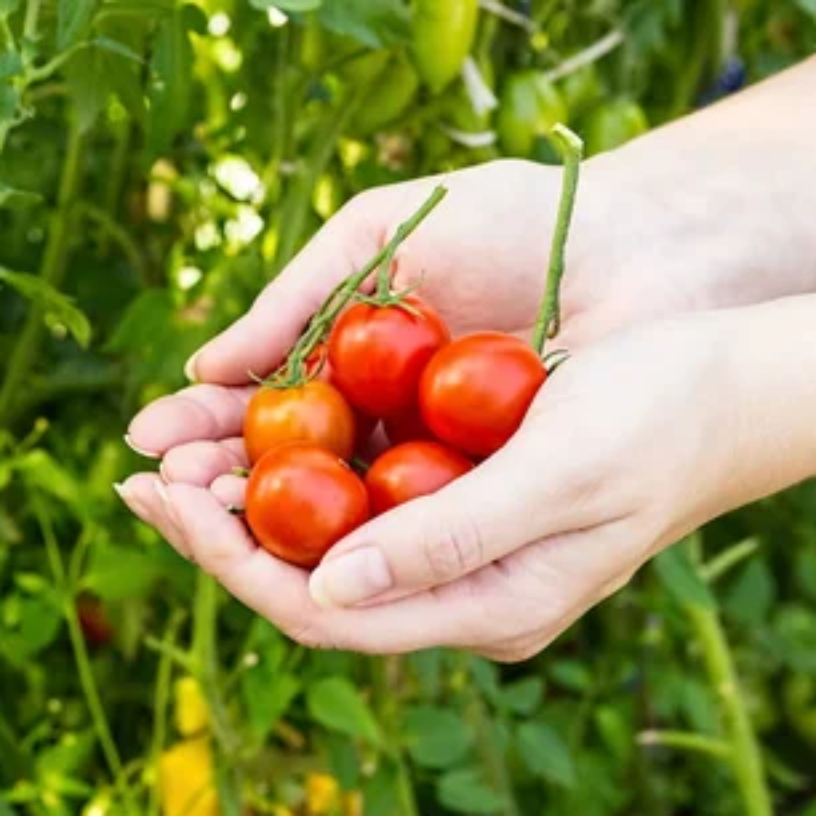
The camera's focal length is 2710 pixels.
Sanity check: how long is the cluster of cherry tomatoes at pixel (366, 396) really?
A. 8.4 cm
B. 15.3 cm
C. 4.6 cm
D. 2.5 cm
A

i wonder if the cherry tomato at pixel (302, 502) is wider than 2 cm
A. Yes
B. No
A

Depth estimate for the cluster of cherry tomatoes at pixel (366, 396), please.
A. 74.8 cm
B. 41.9 cm
A

